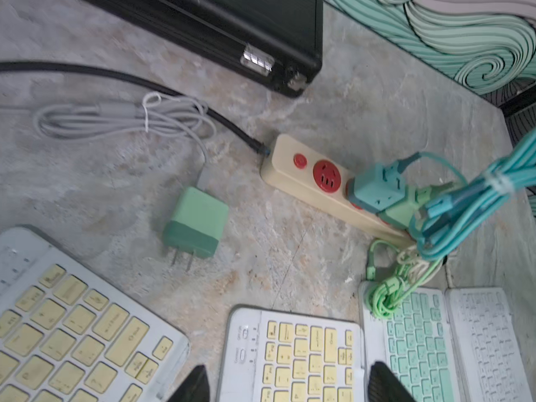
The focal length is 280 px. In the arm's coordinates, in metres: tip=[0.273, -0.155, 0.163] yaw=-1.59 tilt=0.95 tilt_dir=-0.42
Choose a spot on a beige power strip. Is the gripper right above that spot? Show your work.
Beige power strip: pixel (296, 169)
Going straight down, the gripper lands at: (195, 348)
Gap right in the picture ≈ 0.079 m
Gap up in the picture ≈ 0.160 m
Picture right, in the arm's axes = (cos(yaw), sin(yaw)) = (cos(-1.59), sin(-1.59)) = (-0.019, -1.000)
Picture up, in the arm's axes = (-sin(yaw), cos(yaw)) = (1.000, -0.019)
Move = gap right · picture right + gap up · picture up = 0.079 · (-0.019, -1.000) + 0.160 · (1.000, -0.019) = (0.158, -0.082) m
Target = tip + move = (0.273, -0.155) + (0.158, -0.082) = (0.431, -0.237) m
Length of the move = √(0.158² + (-0.082)²) = 0.178 m
Lined up (within 0.02 m)? 0.178 ≥ 0.02, so no
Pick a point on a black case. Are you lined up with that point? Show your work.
Black case: pixel (238, 8)
Going straight down, the gripper lands at: (195, 348)
Gap right in the picture ≈ -0.007 m (as if seen from straight overhead; perspective puts the point's pixel right of the landing spot)
Gap up in the picture ≈ 0.288 m
Picture right, in the arm's axes = (cos(yaw), sin(yaw)) = (cos(-1.59), sin(-1.59)) = (-0.019, -1.000)
Picture up, in the arm's axes = (-sin(yaw), cos(yaw)) = (1.000, -0.019)
Move = gap right · picture right + gap up · picture up = -0.007 · (-0.019, -1.000) + 0.288 · (1.000, -0.019) = (0.288, 0.002) m
Target = tip + move = (0.273, -0.155) + (0.288, 0.002) = (0.561, -0.153) m
Length of the move = √(0.288² + 0.002²) = 0.288 m
Lined up (within 0.02 m)? 0.288 ≥ 0.02, so no
